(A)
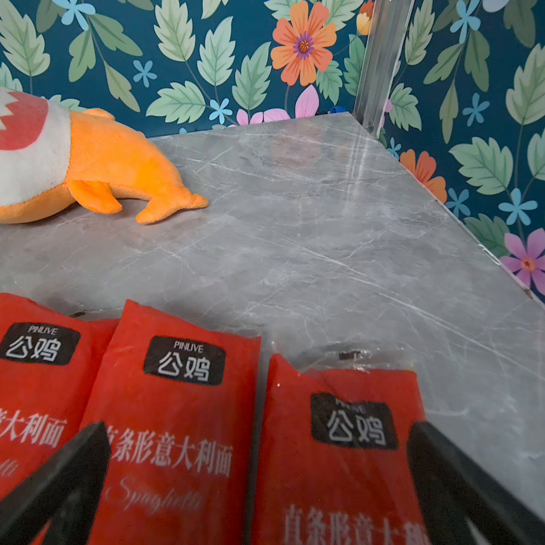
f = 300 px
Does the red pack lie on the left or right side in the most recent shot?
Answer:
Left.
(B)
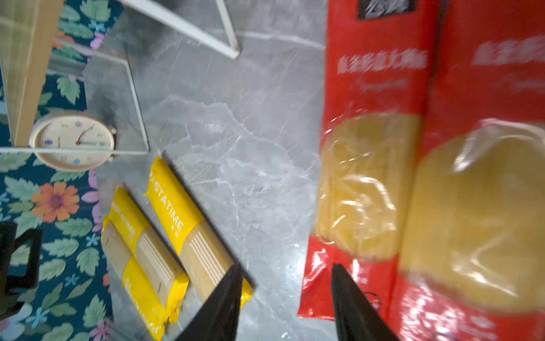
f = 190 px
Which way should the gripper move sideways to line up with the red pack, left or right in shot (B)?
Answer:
Right.
